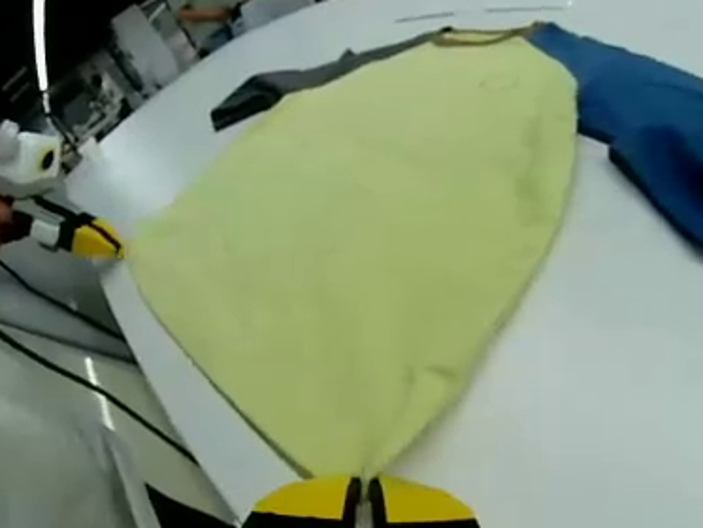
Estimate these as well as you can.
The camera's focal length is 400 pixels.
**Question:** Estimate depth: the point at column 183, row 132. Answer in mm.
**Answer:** Its depth is about 610mm.

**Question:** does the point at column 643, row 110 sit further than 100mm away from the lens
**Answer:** yes

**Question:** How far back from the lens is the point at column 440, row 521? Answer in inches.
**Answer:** 3.0in.

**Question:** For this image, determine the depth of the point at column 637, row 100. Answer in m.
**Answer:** Maybe 0.193m.

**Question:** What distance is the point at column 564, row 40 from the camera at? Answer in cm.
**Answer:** Close to 28.9cm.

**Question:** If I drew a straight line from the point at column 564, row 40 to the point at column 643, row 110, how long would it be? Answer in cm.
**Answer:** Close to 15.3cm.

